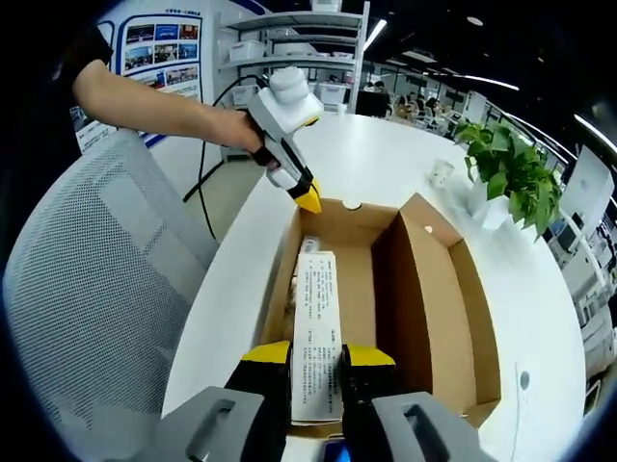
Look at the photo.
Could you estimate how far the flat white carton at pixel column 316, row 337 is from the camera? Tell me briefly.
11.0 cm, roughly.

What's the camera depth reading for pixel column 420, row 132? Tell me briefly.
Estimated at 119.0 cm.

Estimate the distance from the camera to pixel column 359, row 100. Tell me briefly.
Somewhere near 206.1 cm.

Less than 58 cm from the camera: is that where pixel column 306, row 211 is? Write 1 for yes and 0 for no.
1

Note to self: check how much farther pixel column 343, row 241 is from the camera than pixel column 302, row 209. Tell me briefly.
4.8 cm.

